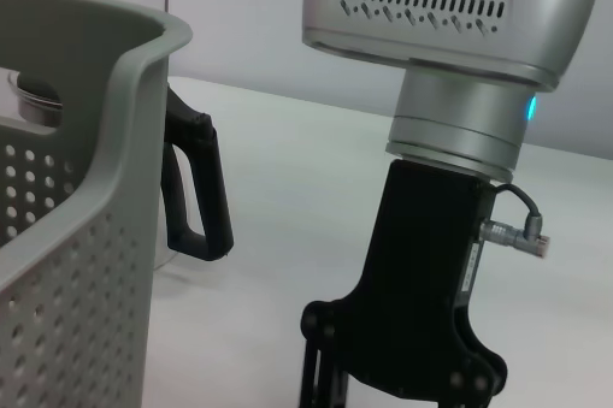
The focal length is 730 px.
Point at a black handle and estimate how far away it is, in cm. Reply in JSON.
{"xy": [190, 131], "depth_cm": 42.1}
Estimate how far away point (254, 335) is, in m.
0.427
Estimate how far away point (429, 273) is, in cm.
27.1
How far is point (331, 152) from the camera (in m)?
0.703
